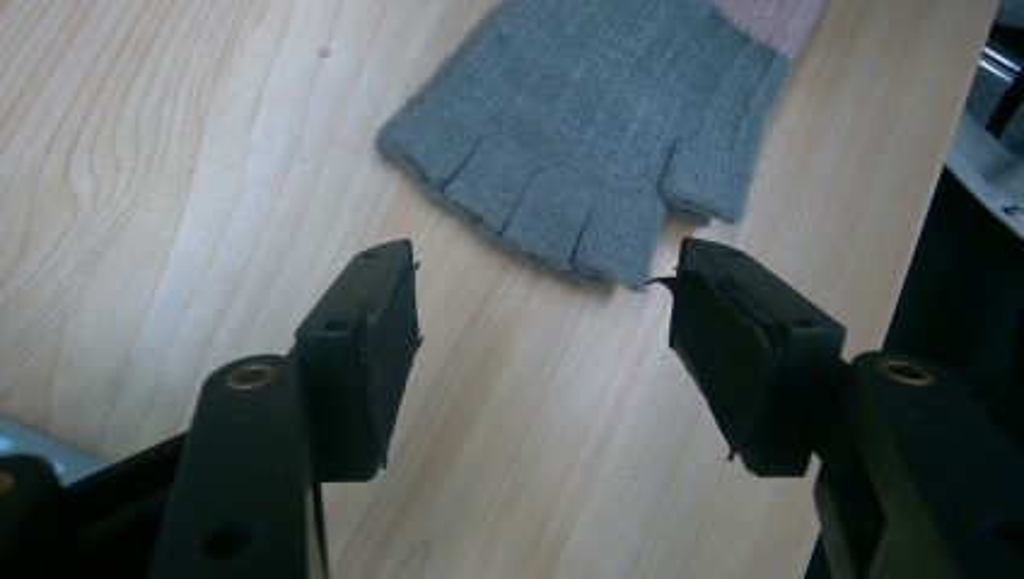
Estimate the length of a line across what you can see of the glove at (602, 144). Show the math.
True size ~ 13.6 cm
Edges: (377, 144), (759, 144)
Apparent size = 759 - 377 = 382 px
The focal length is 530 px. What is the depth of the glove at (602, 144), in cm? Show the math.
Distance from the camera = focal length * true size / apparent size = 530 * 13.6 / 382 = 18.9 cm
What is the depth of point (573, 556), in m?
0.174
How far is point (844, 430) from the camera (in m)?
0.073
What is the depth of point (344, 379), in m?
0.078
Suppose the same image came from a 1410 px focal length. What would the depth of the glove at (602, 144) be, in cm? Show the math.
Distance from the camera = focal length * true size / apparent size = 1410 * 13.6 / 382 = 50.2 cm
